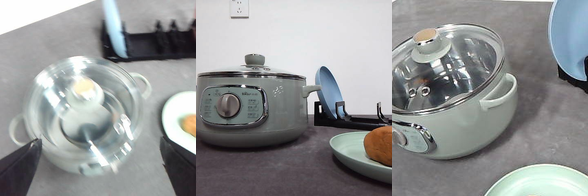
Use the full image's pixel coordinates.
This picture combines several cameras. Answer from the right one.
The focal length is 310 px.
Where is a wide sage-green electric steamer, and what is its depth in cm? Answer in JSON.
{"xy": [450, 110], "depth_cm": 46.4}
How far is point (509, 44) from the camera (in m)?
0.78
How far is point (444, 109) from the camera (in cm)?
46.2
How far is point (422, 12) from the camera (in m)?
1.01
